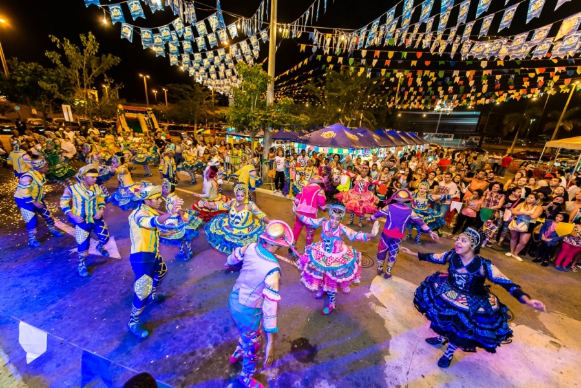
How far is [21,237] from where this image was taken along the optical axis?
5.98m

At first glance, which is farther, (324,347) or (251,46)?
(251,46)

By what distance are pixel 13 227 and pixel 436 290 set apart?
10.5m

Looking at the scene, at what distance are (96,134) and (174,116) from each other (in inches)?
943

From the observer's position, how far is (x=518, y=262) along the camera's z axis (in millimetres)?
6316

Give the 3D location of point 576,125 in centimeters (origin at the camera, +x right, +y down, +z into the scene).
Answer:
(3585, -856, 2841)

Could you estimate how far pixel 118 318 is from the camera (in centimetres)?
377

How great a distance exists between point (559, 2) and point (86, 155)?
17.8m

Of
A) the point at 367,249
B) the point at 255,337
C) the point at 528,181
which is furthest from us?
the point at 528,181

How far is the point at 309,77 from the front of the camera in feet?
76.3

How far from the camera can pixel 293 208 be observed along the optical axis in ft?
18.6

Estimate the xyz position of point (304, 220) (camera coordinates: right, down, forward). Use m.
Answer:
(0.28, 0.56, 4.69)

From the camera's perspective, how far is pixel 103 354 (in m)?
3.16

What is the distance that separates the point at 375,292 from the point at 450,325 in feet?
6.04

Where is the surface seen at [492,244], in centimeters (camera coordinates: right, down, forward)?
(652, 164, 730)

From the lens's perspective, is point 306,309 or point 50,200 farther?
point 50,200

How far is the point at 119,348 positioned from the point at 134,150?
1259 cm

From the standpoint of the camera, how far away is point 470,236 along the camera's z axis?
2.95 metres

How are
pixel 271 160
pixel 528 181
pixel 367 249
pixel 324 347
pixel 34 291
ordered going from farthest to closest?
pixel 271 160 > pixel 528 181 > pixel 367 249 > pixel 34 291 > pixel 324 347

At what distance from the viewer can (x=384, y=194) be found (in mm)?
8492

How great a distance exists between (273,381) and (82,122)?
36406 millimetres

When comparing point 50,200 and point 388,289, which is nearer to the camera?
point 388,289

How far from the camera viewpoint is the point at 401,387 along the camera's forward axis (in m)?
3.02
